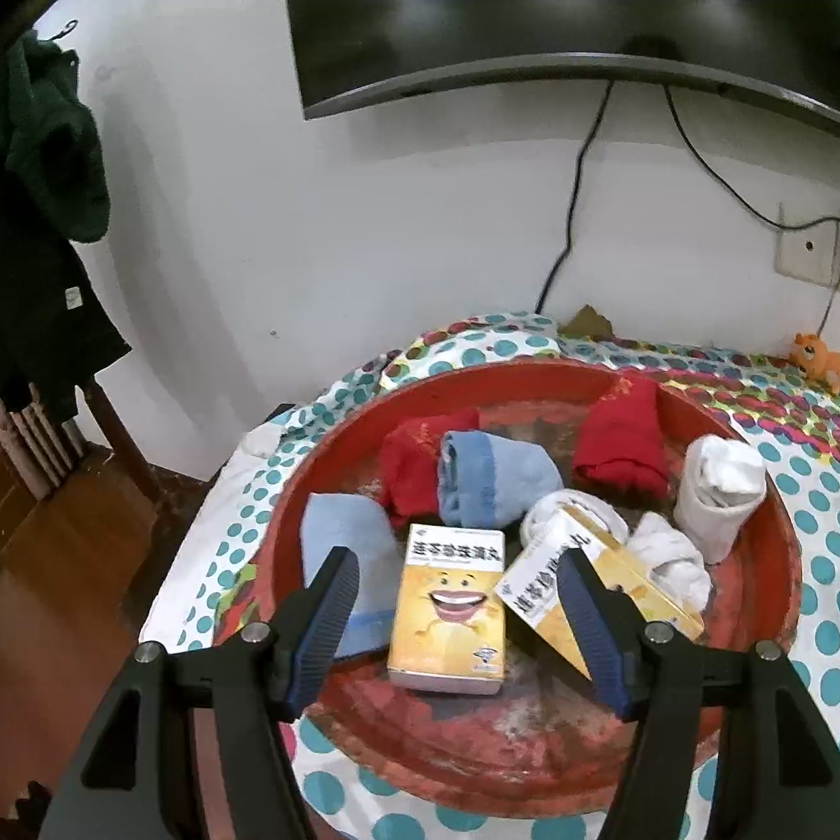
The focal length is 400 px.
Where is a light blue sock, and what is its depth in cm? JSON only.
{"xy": [493, 479], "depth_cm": 22.3}
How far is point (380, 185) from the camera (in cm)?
41.2
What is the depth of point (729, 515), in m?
0.180
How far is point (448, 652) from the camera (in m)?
0.160
